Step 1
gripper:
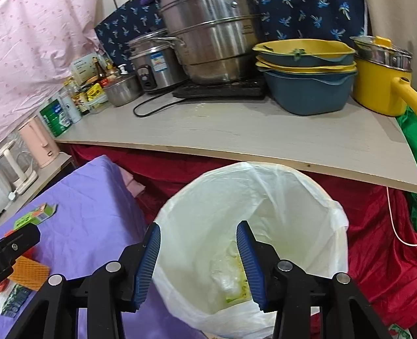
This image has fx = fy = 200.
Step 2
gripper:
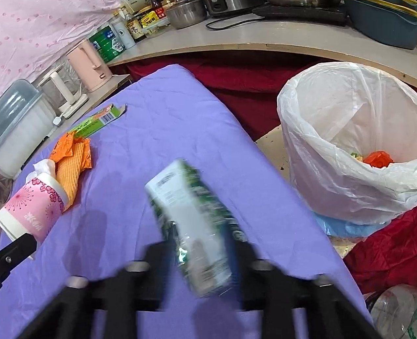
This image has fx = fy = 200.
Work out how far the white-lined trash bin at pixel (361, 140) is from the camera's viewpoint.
32.3 cm
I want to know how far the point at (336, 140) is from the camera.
35.3 cm
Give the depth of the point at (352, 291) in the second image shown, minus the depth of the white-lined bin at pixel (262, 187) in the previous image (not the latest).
-21.8 cm
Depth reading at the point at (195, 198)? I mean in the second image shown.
16.0 cm
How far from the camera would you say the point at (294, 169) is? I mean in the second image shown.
23.9 cm
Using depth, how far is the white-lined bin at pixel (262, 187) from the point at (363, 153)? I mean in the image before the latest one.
18.7 cm
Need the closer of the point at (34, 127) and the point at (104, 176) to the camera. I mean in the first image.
the point at (104, 176)
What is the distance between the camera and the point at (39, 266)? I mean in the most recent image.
21.5 cm
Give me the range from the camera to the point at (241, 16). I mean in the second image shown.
59.4 cm
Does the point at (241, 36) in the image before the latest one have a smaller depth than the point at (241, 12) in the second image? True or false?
true
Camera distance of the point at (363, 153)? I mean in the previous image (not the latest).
26.3 cm
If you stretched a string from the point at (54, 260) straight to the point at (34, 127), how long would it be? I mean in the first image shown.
70.5 cm
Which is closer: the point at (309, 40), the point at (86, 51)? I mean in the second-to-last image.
the point at (309, 40)
